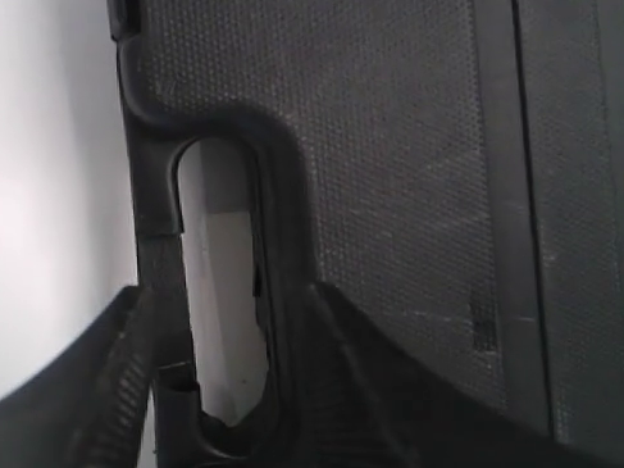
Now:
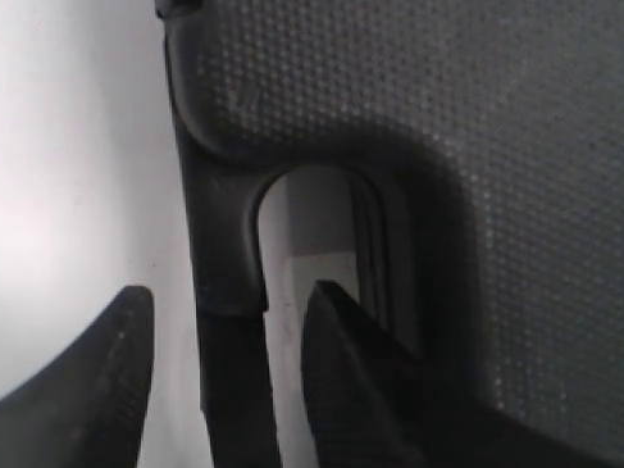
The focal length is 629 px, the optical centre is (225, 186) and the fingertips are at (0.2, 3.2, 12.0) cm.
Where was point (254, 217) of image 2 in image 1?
[175, 169]
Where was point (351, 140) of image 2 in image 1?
[231, 114]
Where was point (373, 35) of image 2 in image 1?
[242, 51]
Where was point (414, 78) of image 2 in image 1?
[267, 78]
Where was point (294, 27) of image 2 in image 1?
[195, 45]
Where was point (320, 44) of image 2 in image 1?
[211, 56]
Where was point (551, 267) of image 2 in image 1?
[352, 193]
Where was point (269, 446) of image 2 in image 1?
[185, 329]
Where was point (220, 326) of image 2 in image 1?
[150, 241]
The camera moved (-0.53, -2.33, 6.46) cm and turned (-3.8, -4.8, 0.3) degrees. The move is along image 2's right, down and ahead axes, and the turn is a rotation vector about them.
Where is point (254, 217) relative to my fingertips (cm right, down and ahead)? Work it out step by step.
Match in image 1: (175, 169)
Lens distortion: small
With the camera's turn undone = (175, 169) rotated by (3.8, 4.8, -0.3) degrees = (228, 127)
Disparity in y = 127 − 217 = -90 px
Pixels from centre = 127 − 186 = -59 px
Depth = (focal length × move down − pixels from centre × move ahead) ÷ disparity = (629 × (-2.33) − (-59) × 6.46) ÷ (-90) = (-1465.57 − (-381.14)) ÷ (-90) = -1084.43 ÷ (-90) = 12.0 cm
Right of the camera = (x − centre x) × depth ÷ focal length = (254 − 225) × 12.0 ÷ 629 = 0.6 cm
Down from the camera = (y − centre y) × depth ÷ focal length = (217 − 186) × 12.0 ÷ 629 = 0.6 cm
From the fingertips = (right, down, depth) − fingertips = (0.6, 0.6, 12.0) − (0.2, 3.2, 12.0) = (0.4, -2.6, 0.0) cm
Between the fingers? no
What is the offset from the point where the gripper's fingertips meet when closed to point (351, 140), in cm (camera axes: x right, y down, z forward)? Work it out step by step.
Match in image 1: (231, 114)
Lens distortion: small
With the camera's turn undone = (231, 114) rotated by (3.8, 4.8, -0.3) degrees = (284, 71)
Disparity in y = 71 − 140 = -69 px
Pixels from centre = 71 − 186 = -115 px
Depth = (focal length × move down − pixels from centre × move ahead) ÷ disparity = (629 × (-2.33) − (-115) × 6.46) ÷ (-69) = (-1465.57 − (-742.9)) ÷ (-69) = -722.67 ÷ (-69) = 10.5 cm
Right of the camera = (x − centre x) × depth ÷ focal length = (351 − 225) × 10.5 ÷ 629 = 2.1 cm
Down from the camera = (y − centre y) × depth ÷ focal length = (140 − 186) × 10.5 ÷ 629 = -0.8 cm
From the fingertips = (right, down, depth) − fingertips = (2.1, -0.8, 10.5) − (0.2, 3.2, 12.0) = (1.9, -4.0, -1.5) cm
Between the fingers? no
